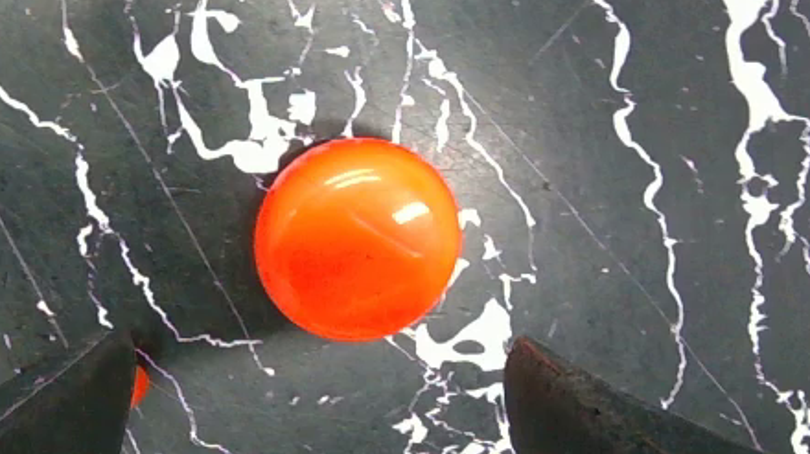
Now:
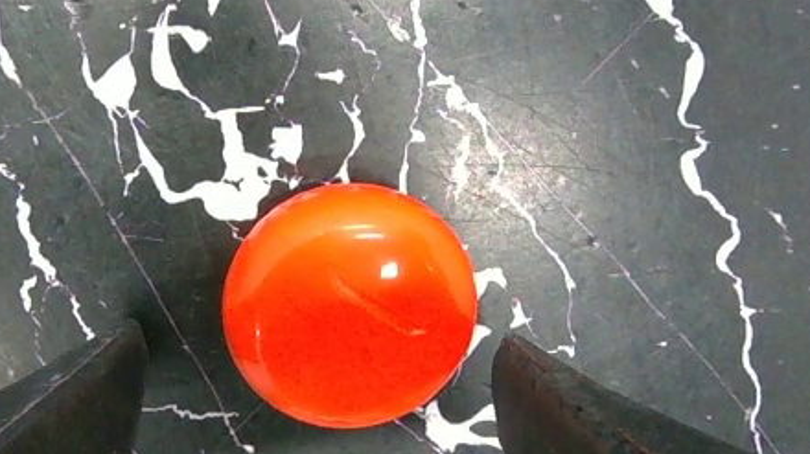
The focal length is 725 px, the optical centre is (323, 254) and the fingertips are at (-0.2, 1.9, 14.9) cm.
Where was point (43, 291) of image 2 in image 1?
[97, 237]
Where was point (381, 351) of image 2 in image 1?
[386, 279]
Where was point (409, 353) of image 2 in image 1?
[407, 281]
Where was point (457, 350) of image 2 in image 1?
[443, 279]
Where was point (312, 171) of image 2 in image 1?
[322, 131]
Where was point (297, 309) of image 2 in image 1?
[321, 241]
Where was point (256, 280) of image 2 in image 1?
[284, 220]
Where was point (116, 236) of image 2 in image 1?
[160, 188]
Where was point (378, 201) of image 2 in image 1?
[379, 152]
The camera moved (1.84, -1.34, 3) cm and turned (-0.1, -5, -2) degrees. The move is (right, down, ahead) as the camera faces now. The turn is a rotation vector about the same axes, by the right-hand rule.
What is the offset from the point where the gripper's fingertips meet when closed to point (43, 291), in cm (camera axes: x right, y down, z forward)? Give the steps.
Match in image 1: (97, 237)
Lens distortion: small
Corrected for the turn = (97, 237) rotated by (0.1, 5, 2) degrees = (165, 230)
Disparity in x = 165 - 43 = 122 px
Pixels from centre = 165 - 323 = -158 px
Depth = (focal length * move right - pixels from centre * move ahead) / disparity = (725 * 1.84 - (-158) * 3) / 122 = (1334 - (-474)) / 122 = 1808 / 122 = 14.8 cm
Right of the camera = (x - centre x) * depth / focal length = (43 - 323) * 14.8 / 725 = -5.7 cm
Down from the camera = (y - centre y) * depth / focal length = (291 - 254) * 14.8 / 725 = 0.8 cm
From the fingertips = (right, down, depth) - fingertips = (-5.7, 0.8, 14.8) - (-0.2, 1.9, 14.9) = (-5.5, -1.1, -0.1) cm
Is that point where the fingertips would close? no
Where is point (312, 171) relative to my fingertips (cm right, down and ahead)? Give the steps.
Match in image 1: (322, 131)
Lens distortion: small
Corrected for the turn = (322, 131) rotated by (0.1, 5, 2) degrees = (390, 130)
Disparity in x = 390 - 312 = 78 px
Pixels from centre = 390 - 323 = 67 px
Depth = (focal length * move right - pixels from centre * move ahead) / disparity = (725 * 1.84 - 67 * 3) / 78 = (1334 - 201) / 78 = 1133 / 78 = 14.5 cm
Right of the camera = (x - centre x) * depth / focal length = (312 - 323) * 14.5 / 725 = -0.2 cm
Down from the camera = (y - centre y) * depth / focal length = (171 - 254) * 14.5 / 725 = -1.7 cm
From the fingertips = (right, down, depth) - fingertips = (-0.2, -1.7, 14.5) - (-0.2, 1.9, 14.9) = (0.0, -3.6, -0.4) cm
Is that point where the fingertips would close? no
